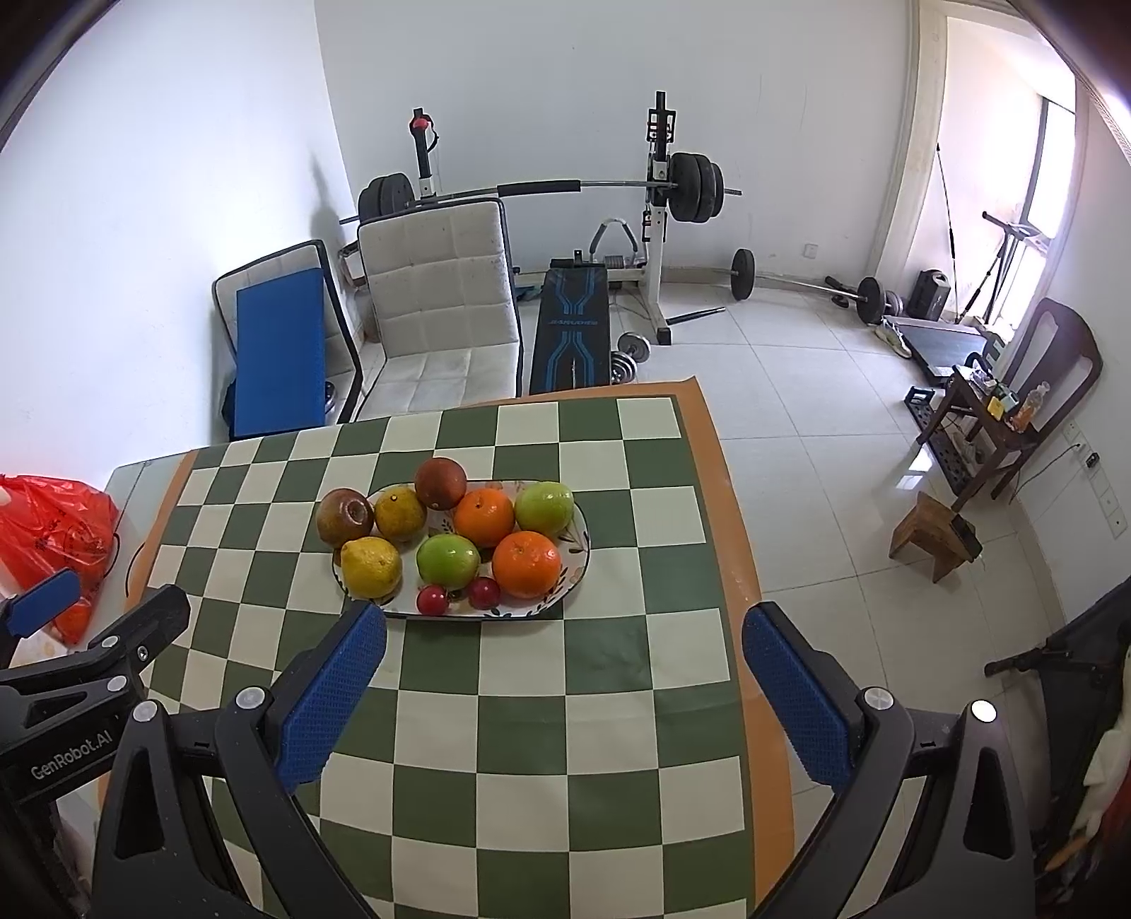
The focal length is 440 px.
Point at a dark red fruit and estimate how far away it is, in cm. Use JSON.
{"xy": [440, 483], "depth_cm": 42.2}
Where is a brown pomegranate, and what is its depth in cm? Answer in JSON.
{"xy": [345, 518], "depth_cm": 39.4}
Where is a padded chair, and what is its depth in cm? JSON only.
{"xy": [442, 305], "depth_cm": 107.3}
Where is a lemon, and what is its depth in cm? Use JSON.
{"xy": [370, 566], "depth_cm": 37.5}
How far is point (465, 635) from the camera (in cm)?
39.4
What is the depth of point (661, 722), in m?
0.335
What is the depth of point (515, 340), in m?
1.151
